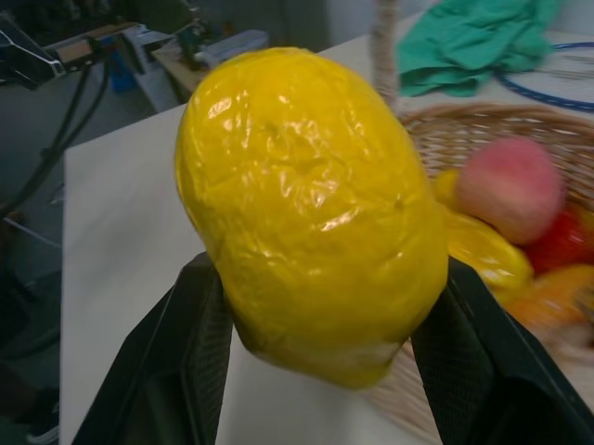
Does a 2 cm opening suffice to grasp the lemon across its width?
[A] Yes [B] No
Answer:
B
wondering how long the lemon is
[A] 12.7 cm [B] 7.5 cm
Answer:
B
